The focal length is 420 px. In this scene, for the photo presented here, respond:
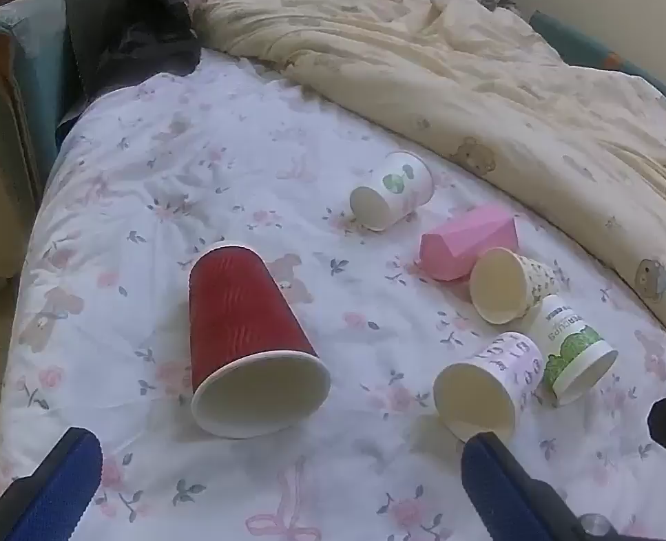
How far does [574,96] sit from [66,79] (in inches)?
37.59

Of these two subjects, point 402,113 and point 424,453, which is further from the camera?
point 402,113

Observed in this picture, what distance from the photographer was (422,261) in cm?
42.5

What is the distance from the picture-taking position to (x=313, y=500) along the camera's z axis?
236 mm

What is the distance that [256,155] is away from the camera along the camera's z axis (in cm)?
49.9

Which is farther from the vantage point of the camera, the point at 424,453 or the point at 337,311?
the point at 337,311

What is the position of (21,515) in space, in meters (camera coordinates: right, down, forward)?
(-0.059, 0.046, 0.055)

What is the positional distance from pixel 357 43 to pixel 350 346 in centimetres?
58.2

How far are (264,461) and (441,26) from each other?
1.143 m

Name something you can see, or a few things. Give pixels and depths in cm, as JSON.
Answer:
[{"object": "panda-print cup", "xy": [512, 283], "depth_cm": 35.7}, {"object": "green logo", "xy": [394, 186], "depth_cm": 42.2}, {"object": "red ribbed cup", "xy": [244, 339], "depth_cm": 22.6}, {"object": "pink cup", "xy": [467, 242], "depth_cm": 39.0}, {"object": "green-labelled cup", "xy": [570, 345], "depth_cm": 31.2}, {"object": "cream bear-print duvet", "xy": [553, 98], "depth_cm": 77.7}]

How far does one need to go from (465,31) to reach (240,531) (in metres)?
1.164

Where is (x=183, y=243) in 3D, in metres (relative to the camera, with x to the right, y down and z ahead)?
(-0.138, -0.027, 0.377)

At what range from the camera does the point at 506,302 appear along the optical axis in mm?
363

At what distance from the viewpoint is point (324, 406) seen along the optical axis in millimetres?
286

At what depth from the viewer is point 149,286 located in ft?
1.068

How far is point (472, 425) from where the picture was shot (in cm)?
28.2

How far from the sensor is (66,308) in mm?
275

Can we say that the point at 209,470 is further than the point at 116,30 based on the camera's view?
No
